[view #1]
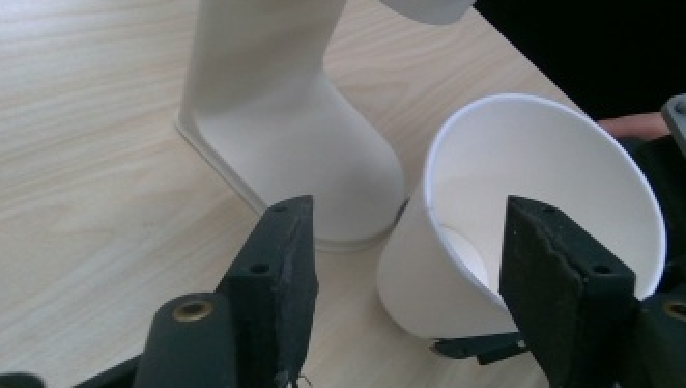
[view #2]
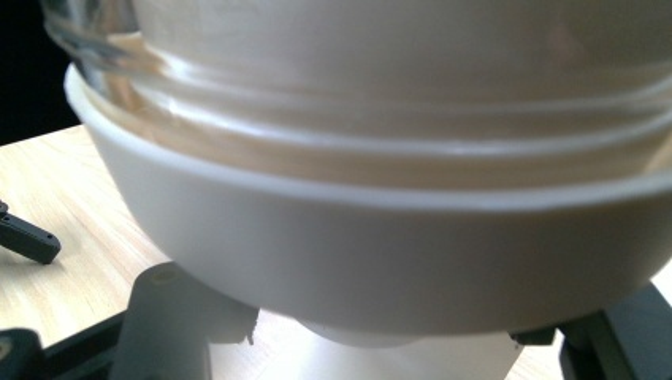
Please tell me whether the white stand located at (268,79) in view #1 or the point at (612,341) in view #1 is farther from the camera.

The white stand located at (268,79) in view #1.

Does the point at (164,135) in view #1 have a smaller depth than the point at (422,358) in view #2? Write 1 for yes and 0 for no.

0

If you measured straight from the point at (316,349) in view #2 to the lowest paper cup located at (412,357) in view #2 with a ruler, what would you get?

54 mm.

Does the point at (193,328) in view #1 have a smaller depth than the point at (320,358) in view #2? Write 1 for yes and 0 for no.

1

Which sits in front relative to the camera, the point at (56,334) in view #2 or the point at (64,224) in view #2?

The point at (56,334) in view #2.

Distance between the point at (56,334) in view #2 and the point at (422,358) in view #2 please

228 mm.

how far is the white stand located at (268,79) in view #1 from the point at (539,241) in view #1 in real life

206 mm.

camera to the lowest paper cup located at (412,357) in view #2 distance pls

188 mm.

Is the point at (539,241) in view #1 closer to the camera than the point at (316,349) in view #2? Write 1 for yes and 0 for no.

1

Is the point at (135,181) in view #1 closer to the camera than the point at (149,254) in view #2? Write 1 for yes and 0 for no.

1

